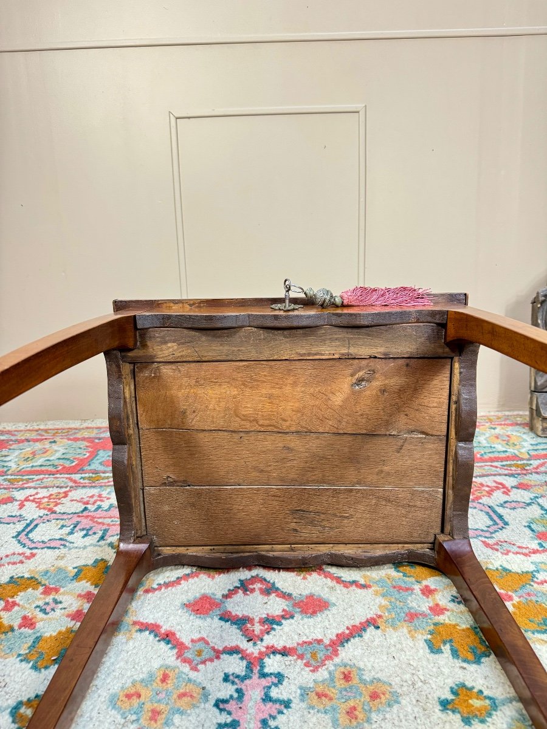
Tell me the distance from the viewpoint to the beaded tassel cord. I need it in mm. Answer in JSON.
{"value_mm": 786}

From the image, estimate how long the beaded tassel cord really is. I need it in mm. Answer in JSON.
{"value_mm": 210}

